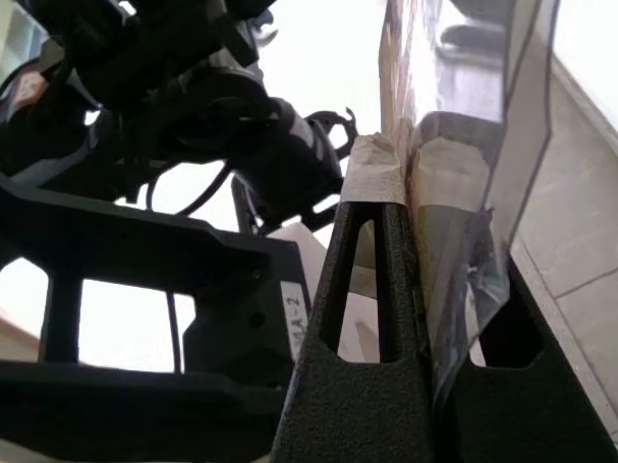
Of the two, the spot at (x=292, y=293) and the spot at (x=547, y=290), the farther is the spot at (x=547, y=290).
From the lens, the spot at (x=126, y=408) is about 220 mm away.
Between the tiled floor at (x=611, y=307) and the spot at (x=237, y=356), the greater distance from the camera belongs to the tiled floor at (x=611, y=307).
